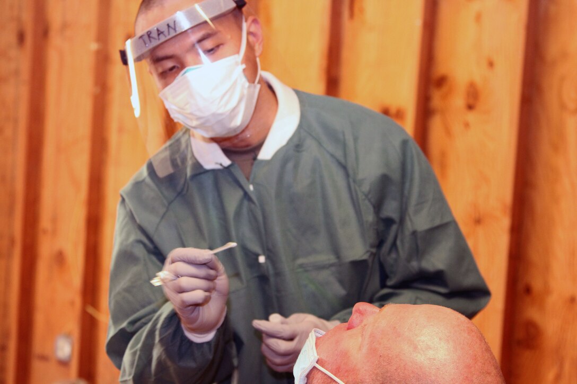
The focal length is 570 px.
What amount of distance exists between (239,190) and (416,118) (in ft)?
3.31

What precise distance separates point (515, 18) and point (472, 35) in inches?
5.3

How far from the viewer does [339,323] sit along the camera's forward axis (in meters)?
0.96

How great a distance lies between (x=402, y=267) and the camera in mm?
1139

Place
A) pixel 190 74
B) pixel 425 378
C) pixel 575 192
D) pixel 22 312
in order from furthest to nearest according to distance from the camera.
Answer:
pixel 22 312, pixel 575 192, pixel 190 74, pixel 425 378

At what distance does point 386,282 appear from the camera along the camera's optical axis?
1159 mm

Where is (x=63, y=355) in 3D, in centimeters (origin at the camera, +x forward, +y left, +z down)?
(206, 82, 60)

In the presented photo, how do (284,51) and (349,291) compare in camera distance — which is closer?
(349,291)

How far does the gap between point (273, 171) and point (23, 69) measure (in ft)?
5.73

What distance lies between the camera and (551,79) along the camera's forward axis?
69.0 inches

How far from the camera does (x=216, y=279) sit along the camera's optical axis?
86 centimetres

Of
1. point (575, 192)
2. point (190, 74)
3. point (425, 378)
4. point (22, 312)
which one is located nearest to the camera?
point (425, 378)

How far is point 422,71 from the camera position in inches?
72.5

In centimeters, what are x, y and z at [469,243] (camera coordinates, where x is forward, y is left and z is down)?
(183, -59, 17)

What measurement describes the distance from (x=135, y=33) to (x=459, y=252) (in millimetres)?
771

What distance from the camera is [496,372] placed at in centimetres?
68

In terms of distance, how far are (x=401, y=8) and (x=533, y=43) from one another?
16.9 inches

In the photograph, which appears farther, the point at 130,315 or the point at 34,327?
the point at 34,327

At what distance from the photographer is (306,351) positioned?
77cm

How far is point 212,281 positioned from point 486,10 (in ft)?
4.56

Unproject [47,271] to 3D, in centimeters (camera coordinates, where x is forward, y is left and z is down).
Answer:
(229, 98, 32)

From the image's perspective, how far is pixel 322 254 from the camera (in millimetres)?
1023

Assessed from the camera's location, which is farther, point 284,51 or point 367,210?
point 284,51
